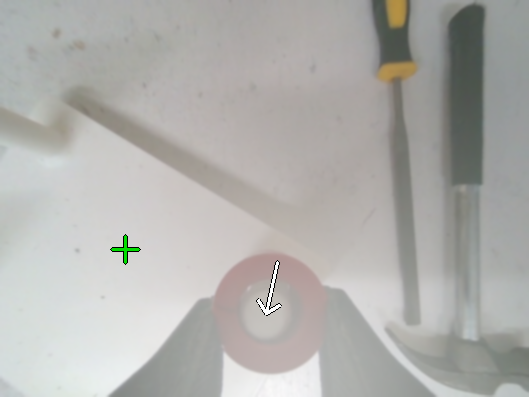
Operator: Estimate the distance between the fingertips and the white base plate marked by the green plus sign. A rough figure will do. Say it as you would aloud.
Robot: Three inches.
